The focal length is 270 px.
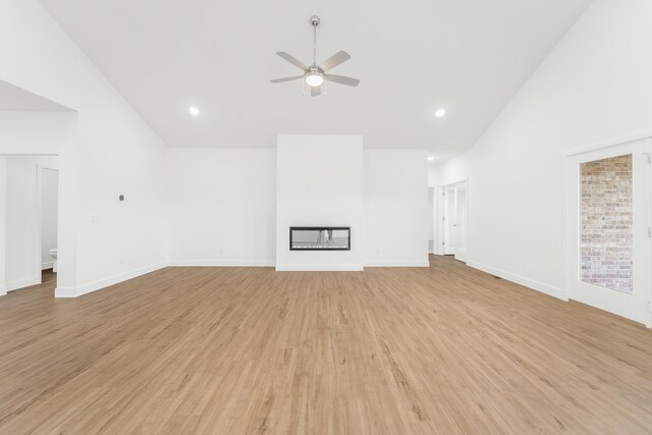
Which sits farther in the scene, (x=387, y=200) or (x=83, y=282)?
(x=387, y=200)

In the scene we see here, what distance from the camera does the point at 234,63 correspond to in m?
4.32

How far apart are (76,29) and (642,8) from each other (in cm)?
707

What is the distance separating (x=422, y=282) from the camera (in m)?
4.84

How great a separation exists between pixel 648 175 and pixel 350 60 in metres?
4.00

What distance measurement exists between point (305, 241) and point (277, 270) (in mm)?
861

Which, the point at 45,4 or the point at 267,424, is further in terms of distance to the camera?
the point at 45,4

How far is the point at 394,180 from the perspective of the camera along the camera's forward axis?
651 cm

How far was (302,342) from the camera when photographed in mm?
2508

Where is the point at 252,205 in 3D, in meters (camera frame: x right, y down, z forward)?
(-1.81, -0.30, 6.49)

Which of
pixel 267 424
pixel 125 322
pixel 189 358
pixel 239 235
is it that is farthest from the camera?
pixel 239 235

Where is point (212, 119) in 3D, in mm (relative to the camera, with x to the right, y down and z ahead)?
(-2354, -2027, 5496)

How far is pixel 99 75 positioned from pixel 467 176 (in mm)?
7559

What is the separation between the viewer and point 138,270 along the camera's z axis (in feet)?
17.3

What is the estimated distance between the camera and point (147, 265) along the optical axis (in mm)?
5590

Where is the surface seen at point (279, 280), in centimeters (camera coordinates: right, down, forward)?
(-87, 118, 497)

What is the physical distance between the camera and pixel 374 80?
182 inches

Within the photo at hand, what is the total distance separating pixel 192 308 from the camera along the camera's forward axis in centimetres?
346

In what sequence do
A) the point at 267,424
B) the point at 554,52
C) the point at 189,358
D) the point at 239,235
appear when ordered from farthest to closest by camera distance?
the point at 239,235
the point at 554,52
the point at 189,358
the point at 267,424

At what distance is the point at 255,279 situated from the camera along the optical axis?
16.5 ft

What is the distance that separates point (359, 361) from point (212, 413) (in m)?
1.12

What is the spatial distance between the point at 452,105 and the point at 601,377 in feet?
15.1

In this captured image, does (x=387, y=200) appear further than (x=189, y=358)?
Yes
